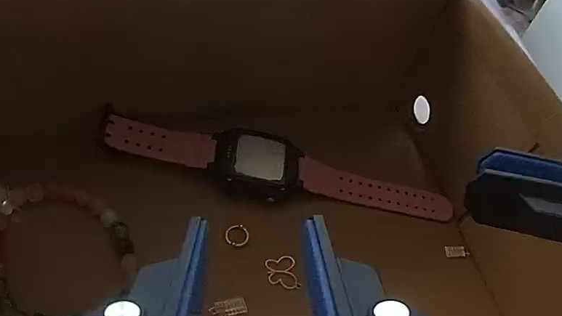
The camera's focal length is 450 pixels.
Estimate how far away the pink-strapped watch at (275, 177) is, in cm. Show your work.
Real span ~ 3.7 cm
Endpoints: (271, 201), (284, 139)
Span in pixels = sqrt((284 - 271)**2 + (201 - 139)**2) = 63 px
Distance = focal length * real span / span in pixels = 450 * 3.7 / 63 = 26.4 cm
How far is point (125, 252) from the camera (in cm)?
20.6
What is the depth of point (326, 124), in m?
0.286
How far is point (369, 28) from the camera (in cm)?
24.6
